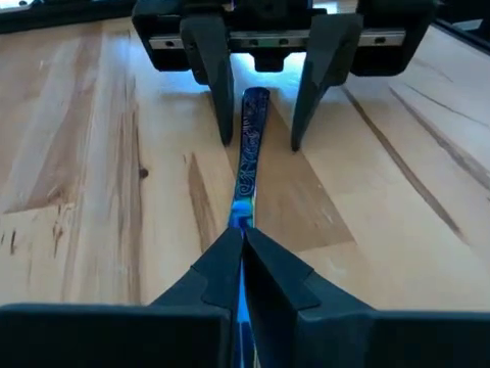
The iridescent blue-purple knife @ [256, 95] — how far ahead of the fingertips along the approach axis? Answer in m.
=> about 0.140 m
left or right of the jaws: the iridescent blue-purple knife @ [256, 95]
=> right
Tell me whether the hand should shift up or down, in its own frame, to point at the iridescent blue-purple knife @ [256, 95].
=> up
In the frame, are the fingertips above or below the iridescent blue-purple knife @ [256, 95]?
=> below
